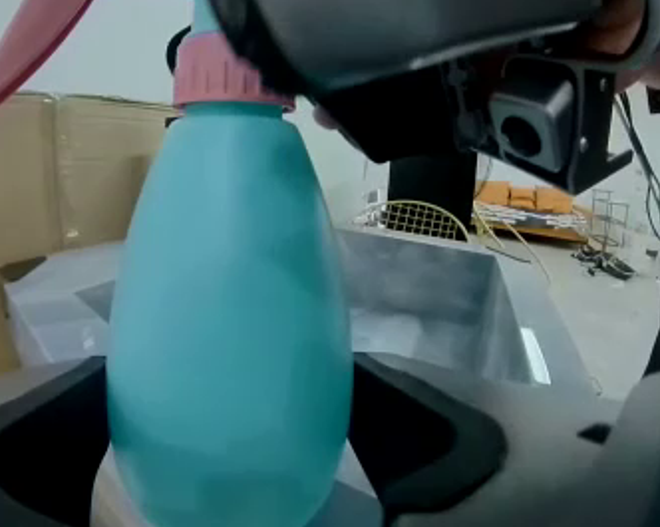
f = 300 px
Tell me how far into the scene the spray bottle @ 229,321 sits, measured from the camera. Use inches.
2.6 inches or so.
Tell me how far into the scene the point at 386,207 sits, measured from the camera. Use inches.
59.5 inches or so.
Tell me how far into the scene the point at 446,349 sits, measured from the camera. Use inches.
17.6 inches or so.
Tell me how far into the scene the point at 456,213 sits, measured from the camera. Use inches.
54.8 inches or so.
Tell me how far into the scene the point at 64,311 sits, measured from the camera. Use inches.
7.2 inches or so.
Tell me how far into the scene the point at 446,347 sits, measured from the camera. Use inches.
17.7 inches or so.
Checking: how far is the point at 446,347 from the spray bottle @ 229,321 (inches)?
About 17.4 inches, straight-line.
